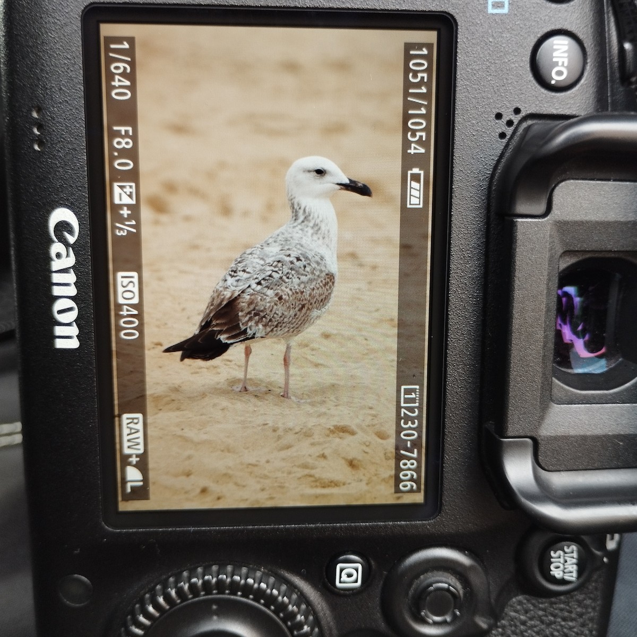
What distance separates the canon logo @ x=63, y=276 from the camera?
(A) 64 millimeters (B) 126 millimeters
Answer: B
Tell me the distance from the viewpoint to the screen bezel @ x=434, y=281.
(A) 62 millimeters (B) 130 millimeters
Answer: B
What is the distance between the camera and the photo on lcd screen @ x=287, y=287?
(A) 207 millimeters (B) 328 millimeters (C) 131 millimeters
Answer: C
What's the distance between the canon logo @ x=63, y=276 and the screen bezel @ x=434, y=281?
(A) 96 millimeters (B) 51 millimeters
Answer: B
